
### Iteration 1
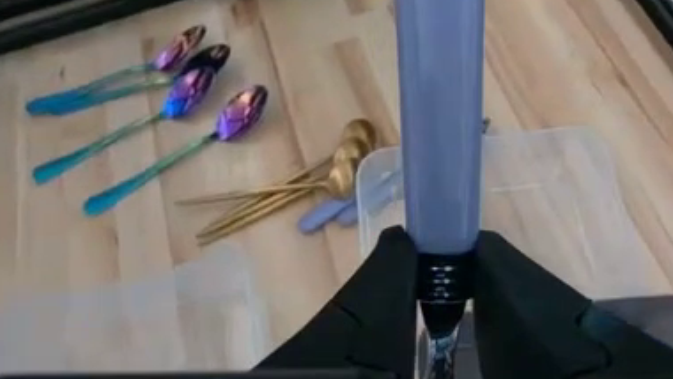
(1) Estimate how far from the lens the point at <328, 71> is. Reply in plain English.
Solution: It's roughly 0.608 meters from the lens.
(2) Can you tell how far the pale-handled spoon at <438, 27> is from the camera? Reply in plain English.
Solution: It's roughly 0.085 meters from the lens.
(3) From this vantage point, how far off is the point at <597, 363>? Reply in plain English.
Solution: Maybe 0.059 meters.

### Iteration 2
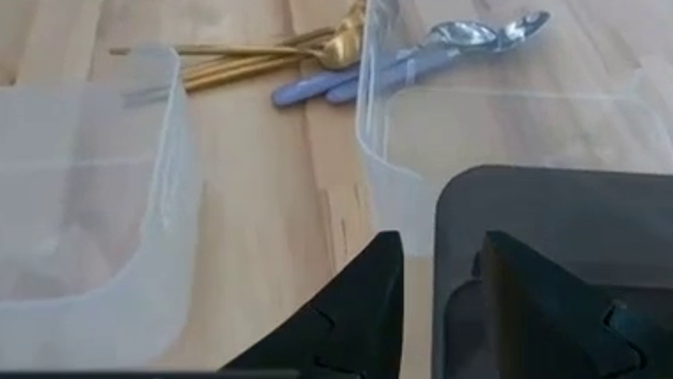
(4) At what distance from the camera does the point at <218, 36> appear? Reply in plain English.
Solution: Maybe 0.415 meters.
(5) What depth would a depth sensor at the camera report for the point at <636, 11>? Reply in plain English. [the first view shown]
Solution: It's roughly 0.577 meters from the lens.
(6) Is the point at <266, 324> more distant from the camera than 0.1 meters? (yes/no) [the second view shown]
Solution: Yes.
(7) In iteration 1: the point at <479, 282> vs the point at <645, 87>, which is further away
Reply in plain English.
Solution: My answer is the point at <645, 87>.
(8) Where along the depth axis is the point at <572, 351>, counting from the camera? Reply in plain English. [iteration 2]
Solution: Close to 0.067 meters.
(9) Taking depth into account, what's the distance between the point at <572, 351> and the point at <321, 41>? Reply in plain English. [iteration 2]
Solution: 0.355 meters
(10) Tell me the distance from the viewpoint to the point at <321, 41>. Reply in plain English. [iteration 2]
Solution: Depth: 0.398 meters.
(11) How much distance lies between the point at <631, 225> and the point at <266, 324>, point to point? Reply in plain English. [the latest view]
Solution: About 0.176 meters apart.
